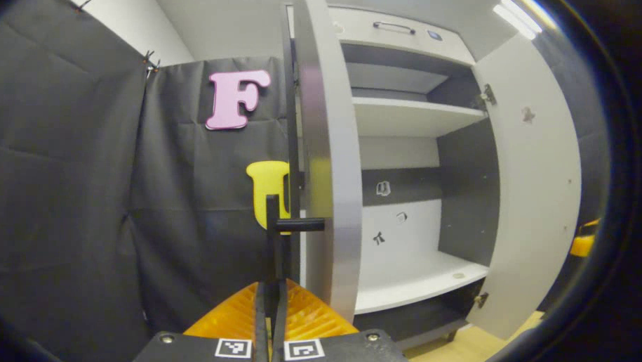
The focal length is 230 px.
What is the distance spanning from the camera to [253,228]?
0.802 meters

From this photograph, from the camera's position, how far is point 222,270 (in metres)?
0.767

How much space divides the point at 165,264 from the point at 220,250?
259 mm

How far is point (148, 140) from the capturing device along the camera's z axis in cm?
69.3

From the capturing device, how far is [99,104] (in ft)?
1.592

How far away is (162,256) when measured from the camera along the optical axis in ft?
2.255

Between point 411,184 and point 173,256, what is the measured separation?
0.906m

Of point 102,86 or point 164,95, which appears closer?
point 102,86

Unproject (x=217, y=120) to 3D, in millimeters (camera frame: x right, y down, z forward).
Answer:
(-404, -274, 788)

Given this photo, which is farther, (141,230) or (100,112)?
(141,230)

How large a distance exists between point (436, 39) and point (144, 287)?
142.3 centimetres

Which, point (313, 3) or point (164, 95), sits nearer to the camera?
point (313, 3)

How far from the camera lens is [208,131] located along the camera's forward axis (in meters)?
0.767

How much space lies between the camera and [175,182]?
0.723 m

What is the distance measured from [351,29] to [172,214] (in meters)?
0.879

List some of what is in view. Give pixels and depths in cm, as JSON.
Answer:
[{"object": "shoe cabinet", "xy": [406, 34], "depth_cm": 37.2}]

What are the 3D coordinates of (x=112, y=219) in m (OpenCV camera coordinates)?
(-0.804, 0.194, 0.589)

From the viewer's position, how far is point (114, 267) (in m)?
0.543
